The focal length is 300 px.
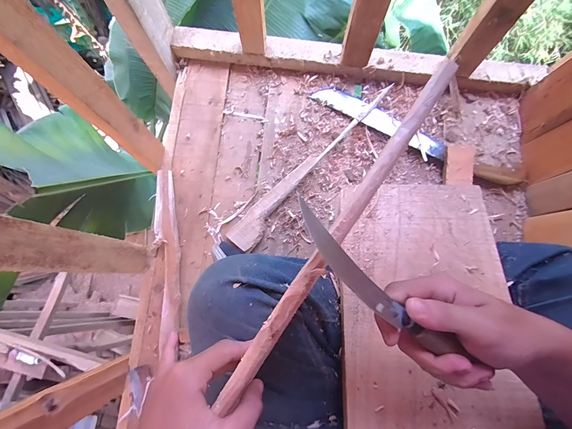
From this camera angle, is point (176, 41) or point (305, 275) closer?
point (305, 275)

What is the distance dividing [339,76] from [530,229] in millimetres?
459

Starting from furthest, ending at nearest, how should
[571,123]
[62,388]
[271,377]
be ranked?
1. [571,123]
2. [62,388]
3. [271,377]

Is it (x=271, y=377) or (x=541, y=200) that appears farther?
(x=541, y=200)

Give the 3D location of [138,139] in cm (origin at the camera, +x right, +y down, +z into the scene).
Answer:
(-24.9, -12.7, 50.0)

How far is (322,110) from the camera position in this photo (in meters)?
0.60

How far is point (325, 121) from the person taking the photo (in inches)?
23.59

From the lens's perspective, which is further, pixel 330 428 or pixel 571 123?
pixel 571 123

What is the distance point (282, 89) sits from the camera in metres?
0.61

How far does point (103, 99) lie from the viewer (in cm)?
39.5

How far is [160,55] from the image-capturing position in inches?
21.83

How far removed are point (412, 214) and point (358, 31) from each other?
0.33m

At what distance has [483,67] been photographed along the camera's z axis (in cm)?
58.1

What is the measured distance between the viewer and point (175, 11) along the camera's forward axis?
3.698ft

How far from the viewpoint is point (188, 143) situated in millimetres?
591

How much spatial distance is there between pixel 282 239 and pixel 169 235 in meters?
0.21

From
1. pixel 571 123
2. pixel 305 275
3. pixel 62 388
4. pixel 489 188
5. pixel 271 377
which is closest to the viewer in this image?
pixel 305 275

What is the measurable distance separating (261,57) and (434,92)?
46.8cm

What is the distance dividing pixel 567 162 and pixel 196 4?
1.17 metres

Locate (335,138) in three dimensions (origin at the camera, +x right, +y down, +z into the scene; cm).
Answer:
(9.9, -15.2, 58.8)

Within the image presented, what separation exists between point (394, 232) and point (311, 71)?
392mm

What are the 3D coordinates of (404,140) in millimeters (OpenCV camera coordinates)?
(84, -53, 209)

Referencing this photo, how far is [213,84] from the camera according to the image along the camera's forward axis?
1.997ft
